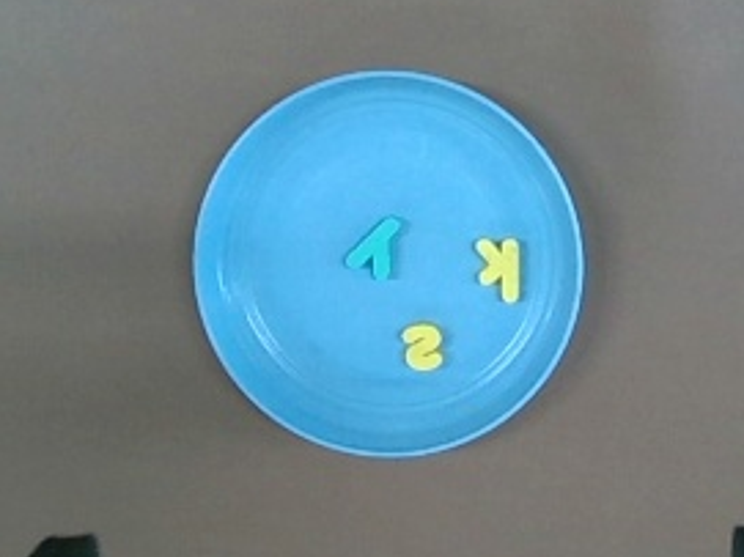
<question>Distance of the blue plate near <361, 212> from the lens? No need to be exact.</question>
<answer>56 centimeters.</answer>
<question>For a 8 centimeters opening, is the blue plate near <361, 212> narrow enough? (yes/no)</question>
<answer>No.</answer>
